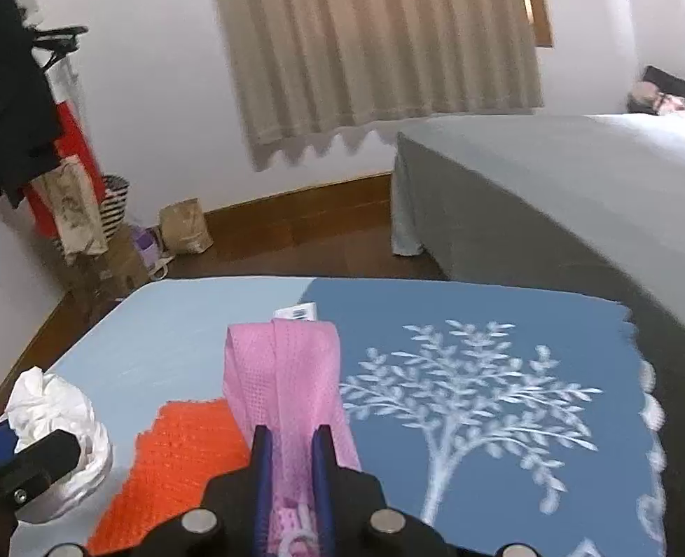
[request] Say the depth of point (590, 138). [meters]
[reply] 1.159
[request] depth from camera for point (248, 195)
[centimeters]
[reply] 211.9
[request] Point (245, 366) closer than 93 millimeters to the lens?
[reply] no
